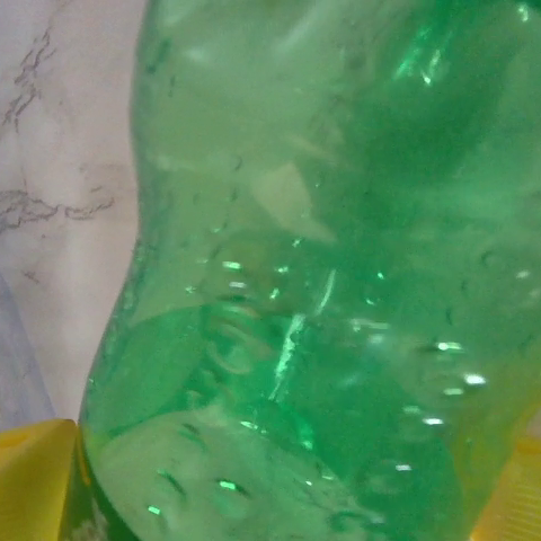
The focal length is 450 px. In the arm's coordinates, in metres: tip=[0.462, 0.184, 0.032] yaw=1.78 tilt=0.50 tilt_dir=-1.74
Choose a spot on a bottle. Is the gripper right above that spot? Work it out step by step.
Bottle: pixel (379, 262)
Spot straight below the gripper: (267, 445)
Error right in the picture ~ 0.018 m
Error up in the picture ~ 0.039 m
Picture right, in the arm's axes = (cos(yaw), sin(yaw)) = (cos(1.78), sin(1.78)) = (-0.208, 0.978)
Picture up, in the arm's axes = (-sin(yaw), cos(yaw)) = (-0.978, -0.208)
Move = error right * picture right + error up * picture up = 0.018 * (-0.208, 0.978) + 0.039 * (-0.978, -0.208) = (-0.042, 0.009) m
Target = tip + move = (0.462, 0.184) + (-0.042, 0.009) = (0.420, 0.193) m
Length of the move = sqrt((-0.042)**2 + 0.009**2) = 0.043 m
Lined up (within 0.02 m)? 0.043 >= 0.02, so no
